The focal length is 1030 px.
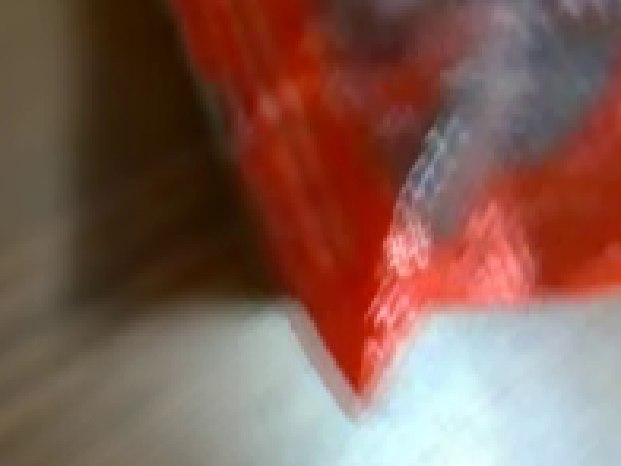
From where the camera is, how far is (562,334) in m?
0.289

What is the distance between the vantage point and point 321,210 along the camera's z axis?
207mm

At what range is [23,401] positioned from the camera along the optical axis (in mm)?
208

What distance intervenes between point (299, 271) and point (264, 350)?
0.037 m

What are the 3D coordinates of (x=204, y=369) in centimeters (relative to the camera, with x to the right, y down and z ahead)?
(-2.4, 3.0, 23.2)

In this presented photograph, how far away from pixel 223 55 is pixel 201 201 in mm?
36

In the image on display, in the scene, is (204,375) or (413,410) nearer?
(204,375)

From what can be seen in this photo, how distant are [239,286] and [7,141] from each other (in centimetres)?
6.3

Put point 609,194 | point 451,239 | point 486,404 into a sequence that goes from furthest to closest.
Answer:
point 486,404 > point 609,194 > point 451,239

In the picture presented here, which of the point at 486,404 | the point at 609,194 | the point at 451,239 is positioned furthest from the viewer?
the point at 486,404

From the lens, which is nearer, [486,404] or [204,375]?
[204,375]

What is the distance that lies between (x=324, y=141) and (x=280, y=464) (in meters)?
0.080

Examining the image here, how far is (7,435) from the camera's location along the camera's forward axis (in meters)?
0.206

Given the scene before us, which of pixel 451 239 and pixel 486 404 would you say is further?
pixel 486 404

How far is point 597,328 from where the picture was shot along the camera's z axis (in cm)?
29.5

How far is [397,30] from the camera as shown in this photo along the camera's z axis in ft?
0.706

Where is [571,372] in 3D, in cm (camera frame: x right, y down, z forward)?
(6.5, 3.7, 29.1)

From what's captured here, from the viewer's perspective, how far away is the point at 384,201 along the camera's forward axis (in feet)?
0.689

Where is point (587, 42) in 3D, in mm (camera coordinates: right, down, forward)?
(55, -39, 239)

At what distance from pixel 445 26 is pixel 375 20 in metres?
0.015

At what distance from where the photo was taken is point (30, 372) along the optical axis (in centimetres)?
20.9

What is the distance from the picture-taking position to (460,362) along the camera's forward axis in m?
0.271

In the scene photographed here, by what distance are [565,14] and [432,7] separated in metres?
0.033
